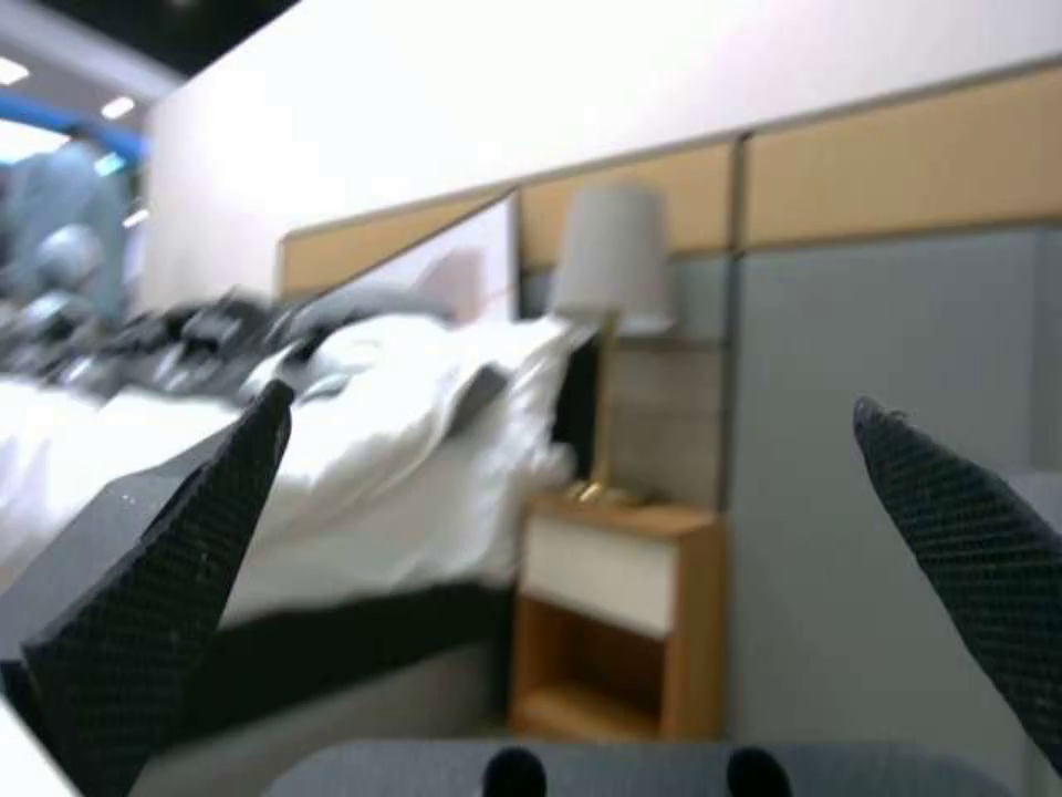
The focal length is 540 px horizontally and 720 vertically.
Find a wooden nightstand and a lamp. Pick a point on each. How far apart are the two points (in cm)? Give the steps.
Wooden nightstand: pixel (621, 599), depth ≈ 108.8 cm
Lamp: pixel (614, 275), depth ≈ 118.9 cm
Gap across the image ≈ 51.0 cm
Depth gap = 118.9 - 108.8 = 10.1 cm
Distance = √(gap across the image² + depth gap²) = √(51.0² + 10.1²) = 52.0 cm
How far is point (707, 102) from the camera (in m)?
1.346
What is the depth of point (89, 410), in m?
0.668
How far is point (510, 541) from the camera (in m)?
1.211
